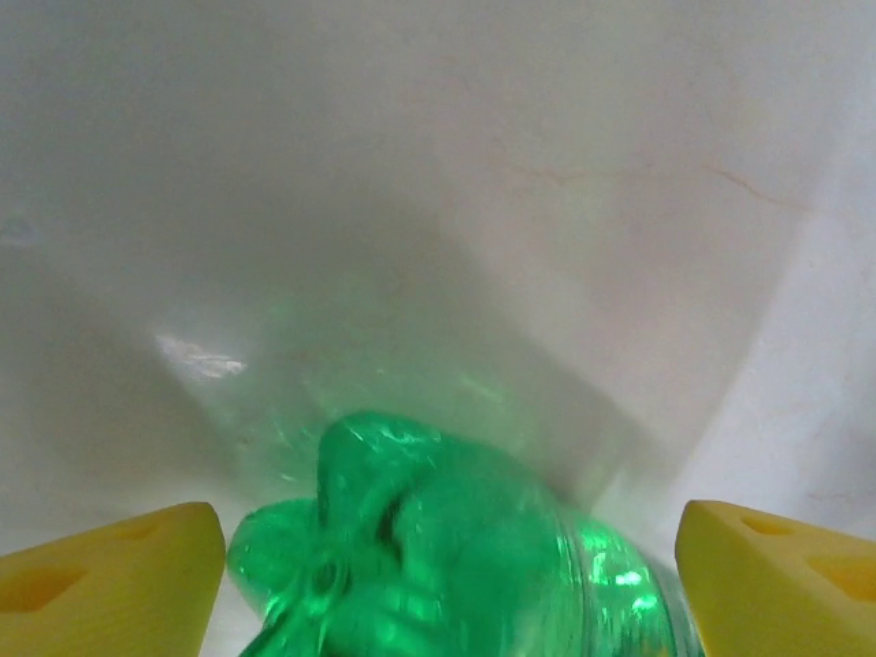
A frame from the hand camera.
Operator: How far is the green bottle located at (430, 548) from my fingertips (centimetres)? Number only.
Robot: 0.5
